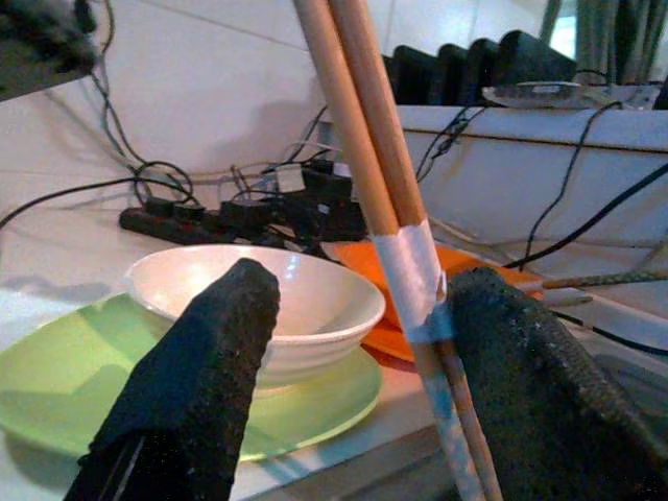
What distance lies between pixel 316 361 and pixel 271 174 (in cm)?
63.1

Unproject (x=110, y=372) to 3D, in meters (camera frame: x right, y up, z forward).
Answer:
(-0.140, -0.080, 0.265)

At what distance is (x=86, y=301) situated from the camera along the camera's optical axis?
37.1 cm

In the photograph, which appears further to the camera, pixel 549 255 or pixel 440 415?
pixel 549 255

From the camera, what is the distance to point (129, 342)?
0.981ft

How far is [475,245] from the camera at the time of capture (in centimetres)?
56.1

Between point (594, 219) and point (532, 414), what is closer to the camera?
point (532, 414)

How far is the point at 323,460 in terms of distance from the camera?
226 mm

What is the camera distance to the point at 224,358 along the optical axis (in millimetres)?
70

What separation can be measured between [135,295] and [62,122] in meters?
0.524

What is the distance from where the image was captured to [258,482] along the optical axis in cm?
20.6

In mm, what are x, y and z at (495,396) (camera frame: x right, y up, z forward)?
(31, -28, 78)

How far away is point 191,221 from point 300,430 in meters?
0.419

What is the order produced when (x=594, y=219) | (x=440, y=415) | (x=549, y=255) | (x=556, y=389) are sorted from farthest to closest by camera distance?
(x=549, y=255)
(x=594, y=219)
(x=440, y=415)
(x=556, y=389)

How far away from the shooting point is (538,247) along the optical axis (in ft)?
1.589

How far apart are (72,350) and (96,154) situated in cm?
47.6

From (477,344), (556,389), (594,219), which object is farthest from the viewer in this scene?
(594,219)

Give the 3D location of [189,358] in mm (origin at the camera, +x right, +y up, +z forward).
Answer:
(-22, -18, 66)

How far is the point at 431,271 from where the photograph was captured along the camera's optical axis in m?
0.099

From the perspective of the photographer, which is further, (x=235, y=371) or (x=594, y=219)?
(x=594, y=219)

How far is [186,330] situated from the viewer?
0.241 ft

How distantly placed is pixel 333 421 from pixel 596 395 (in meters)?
0.201

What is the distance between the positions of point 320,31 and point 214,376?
68mm
